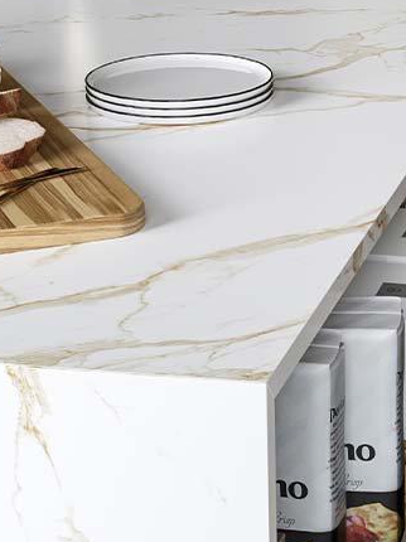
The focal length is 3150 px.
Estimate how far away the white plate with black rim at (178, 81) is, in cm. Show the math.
Edge pixels: (84, 85), (273, 85)
Actual size ≈ 18.8 cm
Size in the image = 273 - 84 = 189 px
Depth = focal length · actual size / size in the image = 3150 · 18.8 / 189 = 313.3 cm
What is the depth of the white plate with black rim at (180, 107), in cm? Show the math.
Edge pixels: (87, 102), (272, 96)
Actual size ≈ 17.8 cm
Size in the image = √((272 - 87)² + (102 - 96)²) = 185 px
Depth = focal length · actual size / size in the image = 3150 · 17.8 / 185 = 303.1 cm
